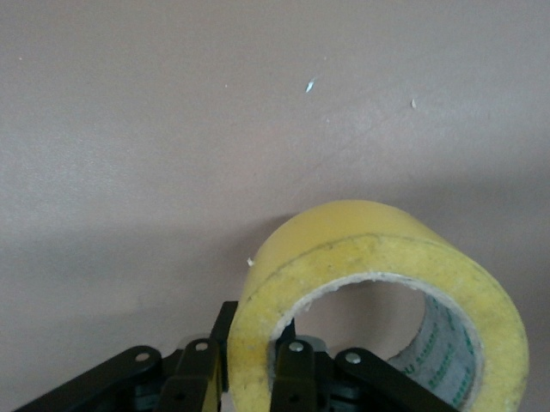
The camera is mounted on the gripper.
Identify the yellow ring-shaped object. It is a roll of packing tape.
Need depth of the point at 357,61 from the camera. 20.3cm
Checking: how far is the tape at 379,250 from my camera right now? 11.2cm
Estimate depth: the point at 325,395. 10.7cm
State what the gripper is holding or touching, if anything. A roll of yellow tape.
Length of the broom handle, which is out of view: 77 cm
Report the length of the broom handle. The broom handle is 77 cm long.
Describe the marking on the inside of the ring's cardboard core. The inside of the core has green printed lettering on a pale background.
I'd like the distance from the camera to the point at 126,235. 20.1cm
